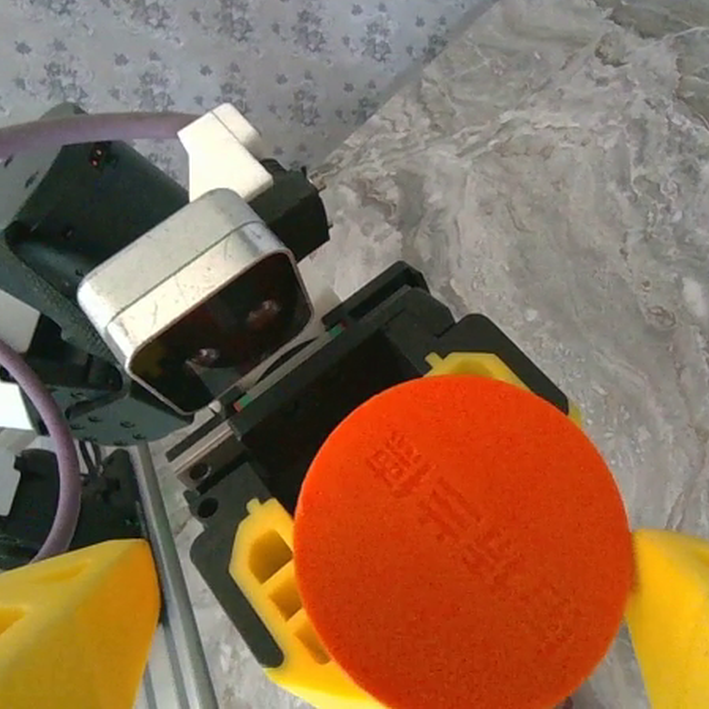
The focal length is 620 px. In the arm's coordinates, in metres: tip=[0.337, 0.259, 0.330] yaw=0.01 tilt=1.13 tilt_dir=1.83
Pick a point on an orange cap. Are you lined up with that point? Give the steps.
Orange cap: pixel (465, 539)
Going straight down, the gripper lands at: (388, 564)
Offset right in the image ≈ 0.014 m
Offset up in the image ≈ 0.001 m
Image right, in the arm's axes = (cos(yaw), sin(yaw)) = (cos(0.01), sin(0.01)) = (1.000, 0.010)
Image up, in the arm's axes = (-sin(yaw), cos(yaw)) = (-0.010, 1.000)
Move = offset right × image right + offset up × image up = 0.014 × (1.000, 0.010) + 0.001 × (-0.010, 1.000) = (0.014, 0.001) m
Goal = tip + move = (0.337, 0.259) + (0.014, 0.001) = (0.351, 0.260) m
Distance to move = √(0.014² + 0.001²) = 0.014 m
Lined up (within 0.02 m)? 0.014 < 0.02, so yes
